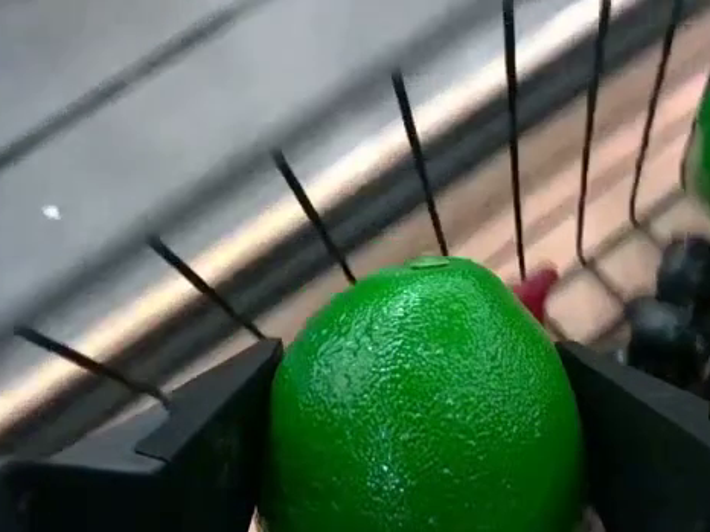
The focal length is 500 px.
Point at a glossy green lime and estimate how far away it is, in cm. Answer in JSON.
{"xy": [425, 441], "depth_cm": 7.5}
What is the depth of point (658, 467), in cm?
7.4
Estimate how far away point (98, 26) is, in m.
1.683
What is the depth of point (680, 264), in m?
0.191
